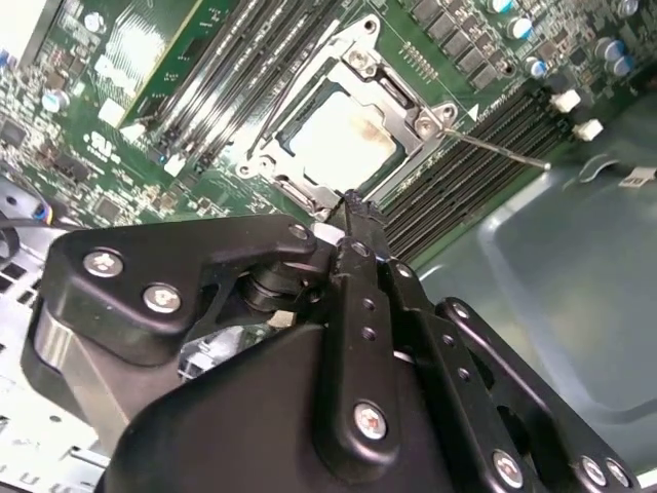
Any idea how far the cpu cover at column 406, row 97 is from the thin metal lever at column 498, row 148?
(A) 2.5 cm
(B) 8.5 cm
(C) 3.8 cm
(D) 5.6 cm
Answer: D
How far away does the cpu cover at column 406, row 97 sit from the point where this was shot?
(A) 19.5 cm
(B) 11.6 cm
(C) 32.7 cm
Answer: A
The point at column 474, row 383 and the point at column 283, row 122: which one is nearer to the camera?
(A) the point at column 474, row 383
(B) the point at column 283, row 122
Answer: A
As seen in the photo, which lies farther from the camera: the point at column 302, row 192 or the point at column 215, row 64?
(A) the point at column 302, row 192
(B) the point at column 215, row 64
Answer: A
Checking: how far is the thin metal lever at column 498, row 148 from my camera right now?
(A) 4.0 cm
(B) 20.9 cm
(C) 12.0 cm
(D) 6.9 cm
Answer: B
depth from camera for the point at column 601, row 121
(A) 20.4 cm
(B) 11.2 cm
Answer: A
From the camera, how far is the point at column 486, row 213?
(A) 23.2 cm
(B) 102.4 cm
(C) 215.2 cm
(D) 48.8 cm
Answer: A
